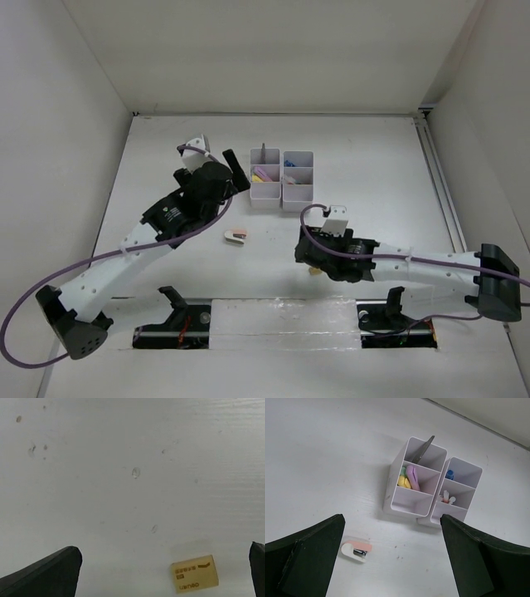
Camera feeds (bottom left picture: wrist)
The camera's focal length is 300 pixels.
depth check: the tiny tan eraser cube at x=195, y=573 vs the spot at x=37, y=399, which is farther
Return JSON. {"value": "spot at x=37, y=399"}
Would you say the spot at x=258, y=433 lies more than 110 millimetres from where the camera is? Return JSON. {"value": true}
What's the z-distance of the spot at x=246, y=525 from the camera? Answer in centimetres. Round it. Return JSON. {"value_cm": 21}
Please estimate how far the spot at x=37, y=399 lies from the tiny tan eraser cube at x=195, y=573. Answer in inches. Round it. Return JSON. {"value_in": 7}
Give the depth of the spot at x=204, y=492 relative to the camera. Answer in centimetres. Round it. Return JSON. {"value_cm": 22}
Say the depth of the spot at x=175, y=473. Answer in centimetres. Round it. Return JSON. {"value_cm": 23}
